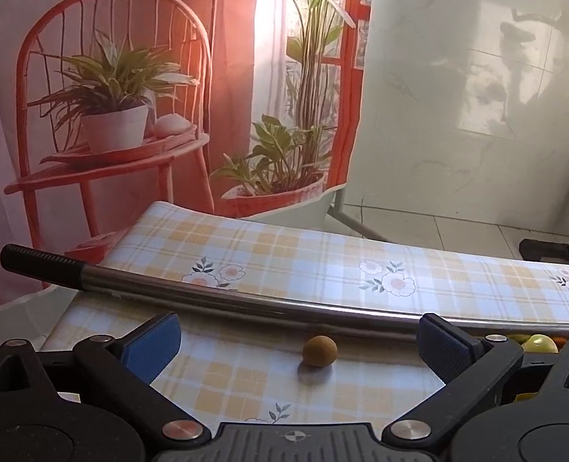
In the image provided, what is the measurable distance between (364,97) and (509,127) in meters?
0.576

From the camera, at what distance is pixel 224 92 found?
0.830 meters

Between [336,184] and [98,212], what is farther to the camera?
[336,184]

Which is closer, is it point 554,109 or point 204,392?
point 204,392

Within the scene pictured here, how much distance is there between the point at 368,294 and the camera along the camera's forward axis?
40.0 cm

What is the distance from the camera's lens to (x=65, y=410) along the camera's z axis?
6.1cm

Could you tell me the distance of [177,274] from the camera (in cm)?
40.6

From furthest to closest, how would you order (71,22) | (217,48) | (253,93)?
1. (253,93)
2. (217,48)
3. (71,22)

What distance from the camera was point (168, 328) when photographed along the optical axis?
128 millimetres

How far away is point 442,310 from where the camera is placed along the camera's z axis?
380mm

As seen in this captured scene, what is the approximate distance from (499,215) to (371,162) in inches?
23.96

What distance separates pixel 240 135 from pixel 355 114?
388 millimetres

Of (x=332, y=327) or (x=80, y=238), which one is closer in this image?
(x=332, y=327)

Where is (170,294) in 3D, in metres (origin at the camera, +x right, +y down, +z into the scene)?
(-0.108, 0.059, 0.351)

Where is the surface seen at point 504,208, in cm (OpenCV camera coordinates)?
(91.1, -9.0, 142.8)

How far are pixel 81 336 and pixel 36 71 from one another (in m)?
0.518

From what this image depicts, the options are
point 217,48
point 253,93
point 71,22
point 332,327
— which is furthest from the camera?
point 253,93

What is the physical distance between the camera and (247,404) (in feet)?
0.926

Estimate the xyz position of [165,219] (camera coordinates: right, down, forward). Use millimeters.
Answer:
(-158, -15, 499)

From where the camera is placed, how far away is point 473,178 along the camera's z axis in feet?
4.544

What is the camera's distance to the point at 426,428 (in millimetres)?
61

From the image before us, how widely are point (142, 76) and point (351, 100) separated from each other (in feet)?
2.018

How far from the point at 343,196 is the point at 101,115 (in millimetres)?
852
